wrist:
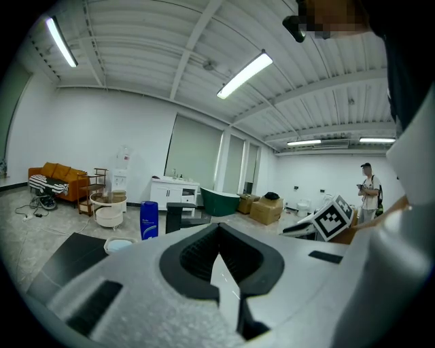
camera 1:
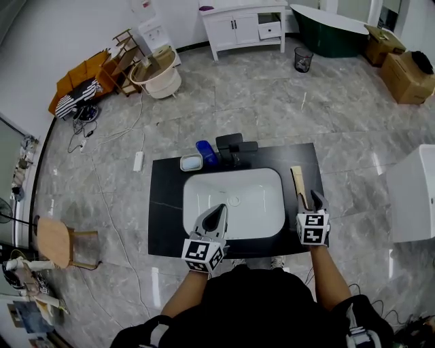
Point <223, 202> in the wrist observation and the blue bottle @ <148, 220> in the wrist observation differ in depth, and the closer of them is the blue bottle @ <148, 220> in the wrist observation.
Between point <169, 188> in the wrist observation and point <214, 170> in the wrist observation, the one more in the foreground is point <169, 188> in the wrist observation.
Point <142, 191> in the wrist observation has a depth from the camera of 2.16 meters.
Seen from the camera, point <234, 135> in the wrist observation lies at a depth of 3.59 meters.
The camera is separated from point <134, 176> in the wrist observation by 2.05 meters.
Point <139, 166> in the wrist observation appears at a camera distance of 2.10 meters.
